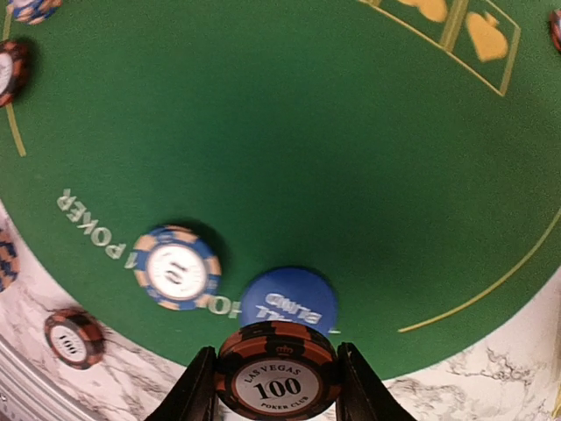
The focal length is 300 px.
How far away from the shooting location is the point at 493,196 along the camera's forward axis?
13.8 centimetres

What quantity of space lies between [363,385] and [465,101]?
0.464 ft

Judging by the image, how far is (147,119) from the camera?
0.426 feet

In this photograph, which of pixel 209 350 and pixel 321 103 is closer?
pixel 209 350

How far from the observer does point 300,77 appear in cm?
12.8

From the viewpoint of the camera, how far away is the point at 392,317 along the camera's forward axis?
148 mm

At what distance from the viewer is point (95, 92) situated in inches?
4.99

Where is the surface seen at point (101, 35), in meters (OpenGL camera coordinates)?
(-0.089, 0.090, -0.121)

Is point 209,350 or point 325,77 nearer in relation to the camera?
point 209,350

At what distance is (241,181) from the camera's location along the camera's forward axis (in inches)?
5.33

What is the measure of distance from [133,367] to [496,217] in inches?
9.20

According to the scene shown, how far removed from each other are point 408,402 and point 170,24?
266 mm

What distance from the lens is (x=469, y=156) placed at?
13.4cm

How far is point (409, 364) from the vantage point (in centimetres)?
15.4

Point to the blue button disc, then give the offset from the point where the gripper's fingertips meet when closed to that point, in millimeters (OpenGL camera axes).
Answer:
(289, 299), offset (7, 8, -47)

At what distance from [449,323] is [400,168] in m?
0.099

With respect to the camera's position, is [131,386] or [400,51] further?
[131,386]

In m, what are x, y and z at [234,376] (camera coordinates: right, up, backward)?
(-0.012, -0.051, -0.081)
